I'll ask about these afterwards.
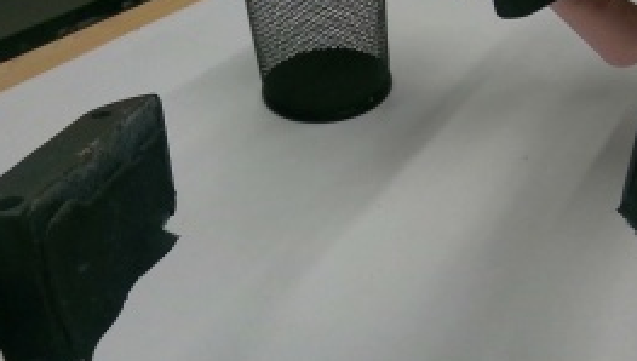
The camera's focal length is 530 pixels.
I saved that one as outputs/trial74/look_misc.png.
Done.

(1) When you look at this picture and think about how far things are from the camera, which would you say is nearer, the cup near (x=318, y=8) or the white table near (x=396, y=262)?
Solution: white table
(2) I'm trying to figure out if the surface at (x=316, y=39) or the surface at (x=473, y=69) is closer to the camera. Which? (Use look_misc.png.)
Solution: surface at (x=316, y=39)
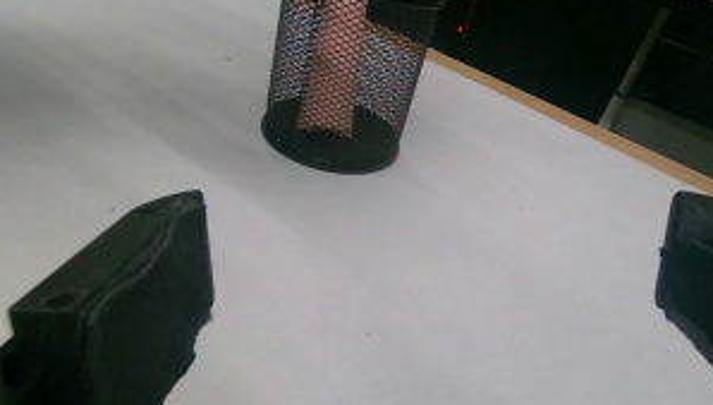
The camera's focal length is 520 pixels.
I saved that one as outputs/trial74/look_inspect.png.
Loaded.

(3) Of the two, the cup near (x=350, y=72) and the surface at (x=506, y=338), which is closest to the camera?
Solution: surface at (x=506, y=338)
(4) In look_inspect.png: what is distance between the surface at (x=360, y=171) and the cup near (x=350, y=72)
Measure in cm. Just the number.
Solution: 6
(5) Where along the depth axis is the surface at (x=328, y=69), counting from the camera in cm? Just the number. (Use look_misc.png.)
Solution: 29
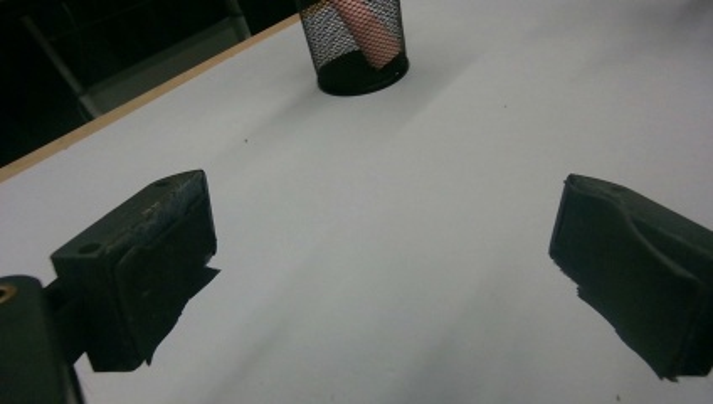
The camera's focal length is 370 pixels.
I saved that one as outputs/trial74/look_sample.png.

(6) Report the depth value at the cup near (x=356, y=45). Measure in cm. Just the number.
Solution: 28
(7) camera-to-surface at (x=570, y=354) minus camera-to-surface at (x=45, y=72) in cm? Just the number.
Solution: -115
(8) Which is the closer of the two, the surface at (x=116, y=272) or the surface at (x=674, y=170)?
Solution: surface at (x=116, y=272)
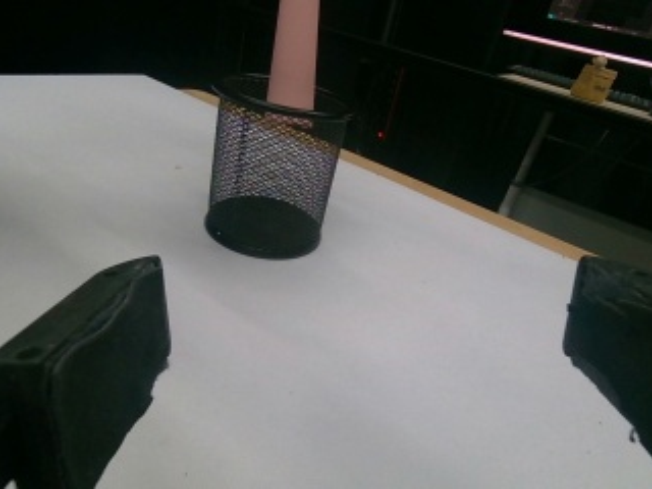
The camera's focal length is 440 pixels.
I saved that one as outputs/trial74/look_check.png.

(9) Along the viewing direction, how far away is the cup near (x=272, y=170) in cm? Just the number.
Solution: 26
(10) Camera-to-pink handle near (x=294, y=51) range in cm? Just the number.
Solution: 26
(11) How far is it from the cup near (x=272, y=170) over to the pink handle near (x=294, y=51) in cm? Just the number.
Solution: 7
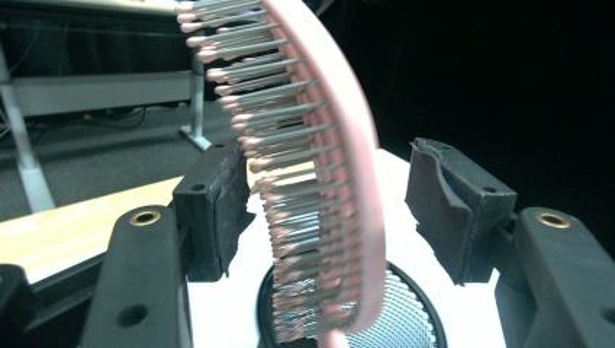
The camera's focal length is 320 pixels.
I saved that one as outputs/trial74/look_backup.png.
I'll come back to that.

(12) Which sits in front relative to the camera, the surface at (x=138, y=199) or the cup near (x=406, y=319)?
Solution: cup near (x=406, y=319)
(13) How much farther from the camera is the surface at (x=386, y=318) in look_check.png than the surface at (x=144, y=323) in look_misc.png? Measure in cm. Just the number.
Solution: 4
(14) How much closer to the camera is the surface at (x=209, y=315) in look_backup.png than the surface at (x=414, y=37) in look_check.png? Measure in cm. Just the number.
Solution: 132
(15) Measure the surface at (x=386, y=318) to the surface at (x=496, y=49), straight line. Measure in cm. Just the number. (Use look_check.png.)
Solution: 146
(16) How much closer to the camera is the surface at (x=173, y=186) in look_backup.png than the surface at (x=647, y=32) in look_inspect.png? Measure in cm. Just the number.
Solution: 105
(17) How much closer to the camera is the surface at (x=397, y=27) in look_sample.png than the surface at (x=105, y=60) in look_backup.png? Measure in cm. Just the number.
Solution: 115
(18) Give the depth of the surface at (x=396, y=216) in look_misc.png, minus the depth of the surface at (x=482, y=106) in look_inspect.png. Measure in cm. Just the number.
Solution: -18
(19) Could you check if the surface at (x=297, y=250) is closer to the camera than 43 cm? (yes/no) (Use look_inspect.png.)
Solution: yes
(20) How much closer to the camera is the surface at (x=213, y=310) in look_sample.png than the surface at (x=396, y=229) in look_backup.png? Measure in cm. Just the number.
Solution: 20
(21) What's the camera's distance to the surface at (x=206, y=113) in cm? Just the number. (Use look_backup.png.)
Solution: 216
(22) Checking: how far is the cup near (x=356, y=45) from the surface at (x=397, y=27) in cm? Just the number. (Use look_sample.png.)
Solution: 4
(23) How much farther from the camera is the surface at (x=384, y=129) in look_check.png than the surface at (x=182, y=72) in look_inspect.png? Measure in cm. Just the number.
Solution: 155
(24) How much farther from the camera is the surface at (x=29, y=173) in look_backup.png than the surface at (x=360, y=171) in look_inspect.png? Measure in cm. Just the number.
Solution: 98
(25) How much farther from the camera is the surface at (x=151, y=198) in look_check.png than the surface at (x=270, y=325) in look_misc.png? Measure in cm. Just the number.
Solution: 12
